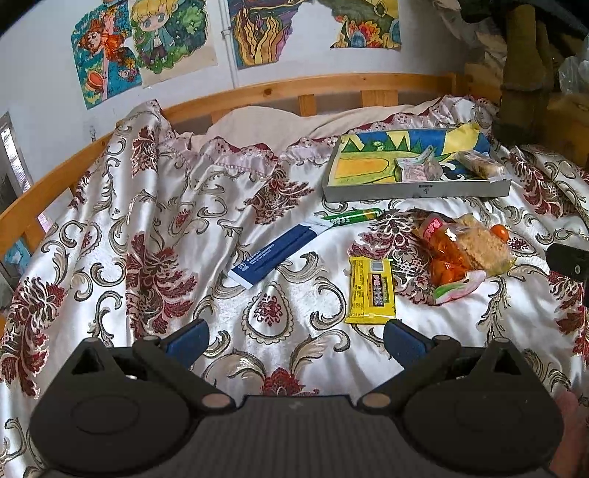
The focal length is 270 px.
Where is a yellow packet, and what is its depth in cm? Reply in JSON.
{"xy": [371, 290], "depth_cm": 30.5}
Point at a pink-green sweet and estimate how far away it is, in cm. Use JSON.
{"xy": [458, 287], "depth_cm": 26.2}
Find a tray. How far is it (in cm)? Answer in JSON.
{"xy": [416, 191], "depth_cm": 42.6}
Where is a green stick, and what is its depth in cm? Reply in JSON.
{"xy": [351, 217], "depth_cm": 42.5}
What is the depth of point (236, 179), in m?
0.570
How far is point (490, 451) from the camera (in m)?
0.034
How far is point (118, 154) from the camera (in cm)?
46.1
